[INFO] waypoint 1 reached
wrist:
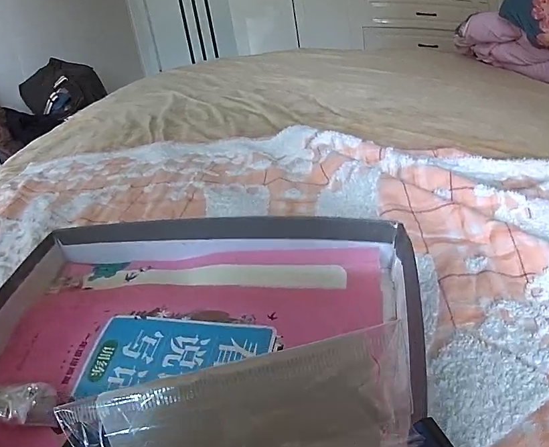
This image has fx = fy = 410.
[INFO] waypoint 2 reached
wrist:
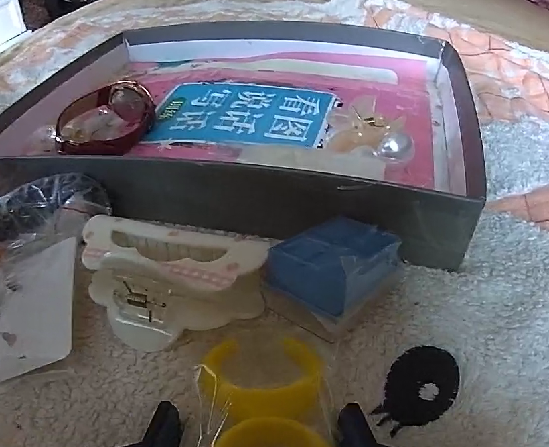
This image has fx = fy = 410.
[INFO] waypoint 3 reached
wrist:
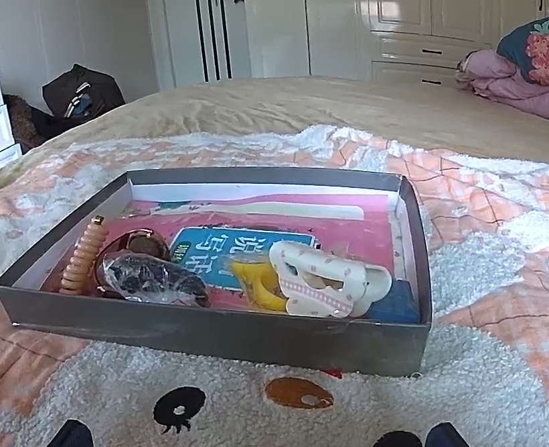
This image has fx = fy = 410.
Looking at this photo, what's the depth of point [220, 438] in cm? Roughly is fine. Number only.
18
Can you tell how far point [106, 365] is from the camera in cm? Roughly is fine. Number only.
23
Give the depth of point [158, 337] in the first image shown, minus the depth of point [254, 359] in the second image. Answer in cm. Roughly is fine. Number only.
13
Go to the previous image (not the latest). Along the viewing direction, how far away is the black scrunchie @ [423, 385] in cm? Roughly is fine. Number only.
12
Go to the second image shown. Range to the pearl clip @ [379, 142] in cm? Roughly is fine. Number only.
20
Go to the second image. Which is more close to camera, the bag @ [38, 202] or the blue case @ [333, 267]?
blue case
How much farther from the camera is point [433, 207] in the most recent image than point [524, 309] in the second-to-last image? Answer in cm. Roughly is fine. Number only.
26
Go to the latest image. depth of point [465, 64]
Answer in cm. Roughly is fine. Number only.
137
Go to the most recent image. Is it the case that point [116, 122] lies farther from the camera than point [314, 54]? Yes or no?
no
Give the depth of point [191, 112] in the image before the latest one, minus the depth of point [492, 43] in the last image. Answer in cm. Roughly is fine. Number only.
-198
